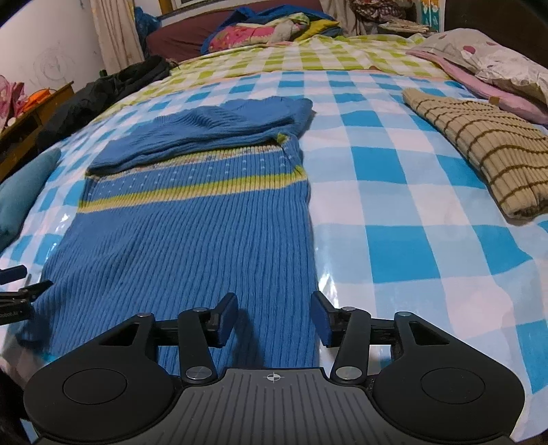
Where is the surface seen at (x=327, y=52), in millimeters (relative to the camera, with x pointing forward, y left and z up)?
(710, -186, 640)

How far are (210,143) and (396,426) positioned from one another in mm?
330

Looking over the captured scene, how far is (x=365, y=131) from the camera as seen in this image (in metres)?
0.300

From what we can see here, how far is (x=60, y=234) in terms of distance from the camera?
281mm

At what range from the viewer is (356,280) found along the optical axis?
0.181 m

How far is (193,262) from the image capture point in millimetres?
205

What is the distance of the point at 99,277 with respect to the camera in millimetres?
205

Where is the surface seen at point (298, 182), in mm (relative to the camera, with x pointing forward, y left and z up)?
(246, -23, 52)

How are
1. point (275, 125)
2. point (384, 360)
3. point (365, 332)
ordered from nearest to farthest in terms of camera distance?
point (365, 332), point (384, 360), point (275, 125)

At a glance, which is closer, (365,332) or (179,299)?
(365,332)

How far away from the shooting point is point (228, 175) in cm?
27.6

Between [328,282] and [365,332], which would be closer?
[365,332]

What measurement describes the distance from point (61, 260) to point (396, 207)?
0.389 metres

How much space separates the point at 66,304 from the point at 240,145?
0.273m

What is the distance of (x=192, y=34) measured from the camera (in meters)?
1.636

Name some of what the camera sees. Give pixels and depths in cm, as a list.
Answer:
- tan striped knit [486, 151]: 20.8 cm

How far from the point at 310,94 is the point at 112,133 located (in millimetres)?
465

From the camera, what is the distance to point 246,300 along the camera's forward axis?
17.6 centimetres
